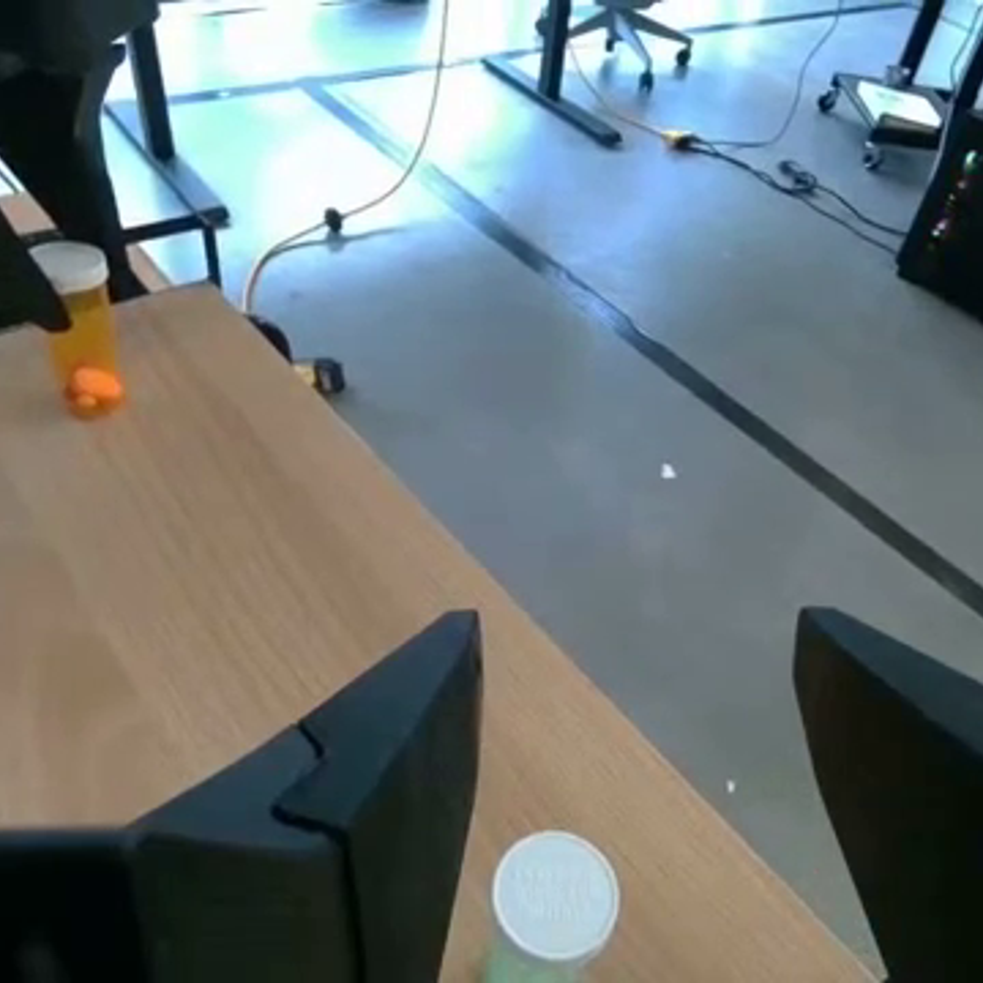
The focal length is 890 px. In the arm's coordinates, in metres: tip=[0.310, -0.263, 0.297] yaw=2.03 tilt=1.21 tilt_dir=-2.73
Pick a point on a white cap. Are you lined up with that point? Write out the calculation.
White cap: pixel (555, 886)
Going straight down, the gripper lands at: (553, 951)
Error right in the picture ~ 0.000 m
Error up in the picture ~ 0.013 m
Picture right, in the arm's axes = (cos(yaw), sin(yaw)) = (cos(2.03), sin(2.03)) = (-0.443, 0.896)
Picture up, in the arm's axes = (-sin(yaw), cos(yaw)) = (-0.896, -0.443)
Move = error right * picture right + error up * picture up = 0.000 * (-0.443, 0.896) + 0.013 * (-0.896, -0.443) = (-0.012, -0.006) m
Goal = tip + move = (0.310, -0.263) + (-0.012, -0.006) = (0.298, -0.269) m
Length of the move = sqrt((-0.012)**2 + (-0.006)**2) = 0.013 m
Lined up (within 0.02 m)? 0.013 < 0.02, so yes
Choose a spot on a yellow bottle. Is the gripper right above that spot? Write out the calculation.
Yellow bottle: pixel (75, 263)
Going straight down, the gripper lands at: (553, 951)
Error right in the picture ~ -0.177 m
Error up in the picture ~ 0.217 m
Picture right, in the arm's axes = (cos(yaw), sin(yaw)) = (cos(2.03), sin(2.03)) = (-0.443, 0.896)
Picture up, in the arm's axes = (-sin(yaw), cos(yaw)) = (-0.896, -0.443)
Move = error right * picture right + error up * picture up = -0.177 * (-0.443, 0.896) + 0.217 * (-0.896, -0.443) = (-0.116, -0.255) m
Goal = tip + move = (0.310, -0.263) + (-0.116, -0.255) = (0.194, -0.518) m
Length of the move = sqrt((-0.116)**2 + (-0.255)**2) = 0.280 m
Lined up (within 0.02 m)? 0.280 >= 0.02, so no
